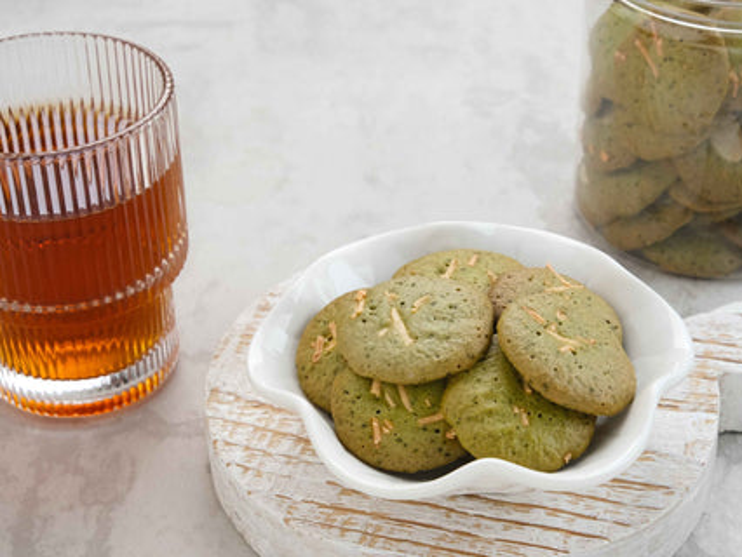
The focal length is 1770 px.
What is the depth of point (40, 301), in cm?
62.4
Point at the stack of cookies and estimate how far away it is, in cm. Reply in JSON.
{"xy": [467, 364], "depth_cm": 58.0}
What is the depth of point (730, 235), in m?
0.73
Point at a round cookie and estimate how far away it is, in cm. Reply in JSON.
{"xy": [415, 329], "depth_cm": 58.6}
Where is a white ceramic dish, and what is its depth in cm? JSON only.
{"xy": [530, 248], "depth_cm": 66.0}
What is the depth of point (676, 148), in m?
0.69
